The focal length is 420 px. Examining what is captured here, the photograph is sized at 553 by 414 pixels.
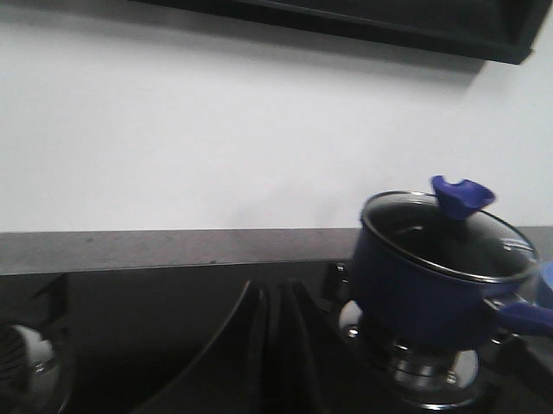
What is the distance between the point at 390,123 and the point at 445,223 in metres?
0.28

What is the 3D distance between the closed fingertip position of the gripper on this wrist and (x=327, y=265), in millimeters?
503

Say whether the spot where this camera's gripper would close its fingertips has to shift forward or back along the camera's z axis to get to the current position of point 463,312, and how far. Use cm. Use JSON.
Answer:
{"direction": "forward", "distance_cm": 24.6}

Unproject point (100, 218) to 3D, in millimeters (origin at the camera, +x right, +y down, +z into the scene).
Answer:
(-245, 40, 596)

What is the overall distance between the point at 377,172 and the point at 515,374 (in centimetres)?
34.0

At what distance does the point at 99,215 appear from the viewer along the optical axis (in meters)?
0.59

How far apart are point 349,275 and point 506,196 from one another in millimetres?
509

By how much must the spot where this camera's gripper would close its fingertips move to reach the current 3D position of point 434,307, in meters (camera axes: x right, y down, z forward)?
(0.134, 0.067, 0.249)

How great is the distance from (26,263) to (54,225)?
82 millimetres

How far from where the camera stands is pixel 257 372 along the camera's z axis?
71 millimetres

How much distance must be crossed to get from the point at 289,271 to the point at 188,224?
0.17 meters

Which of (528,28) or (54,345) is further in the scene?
(528,28)

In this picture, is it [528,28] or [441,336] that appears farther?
[528,28]

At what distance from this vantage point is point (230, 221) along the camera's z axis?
66.4 centimetres

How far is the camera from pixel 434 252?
374 mm

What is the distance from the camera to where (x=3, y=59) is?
48.1 centimetres

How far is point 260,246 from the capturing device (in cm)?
63.2

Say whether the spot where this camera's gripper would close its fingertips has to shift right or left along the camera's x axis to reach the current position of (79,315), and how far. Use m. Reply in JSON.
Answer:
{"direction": "left", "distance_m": 0.205}

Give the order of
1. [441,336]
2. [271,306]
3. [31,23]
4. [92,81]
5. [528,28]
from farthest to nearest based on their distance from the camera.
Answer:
[528,28], [92,81], [31,23], [441,336], [271,306]

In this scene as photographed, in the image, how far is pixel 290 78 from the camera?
58.7 cm

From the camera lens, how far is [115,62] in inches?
20.20

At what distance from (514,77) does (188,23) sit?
517mm

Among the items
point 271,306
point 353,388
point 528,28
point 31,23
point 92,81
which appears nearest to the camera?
point 353,388

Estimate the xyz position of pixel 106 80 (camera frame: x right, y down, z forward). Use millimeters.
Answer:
(-206, -133, 520)

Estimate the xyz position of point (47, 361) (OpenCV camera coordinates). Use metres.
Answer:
(-0.197, 0.148, 0.371)

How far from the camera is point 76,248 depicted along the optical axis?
55.1 cm
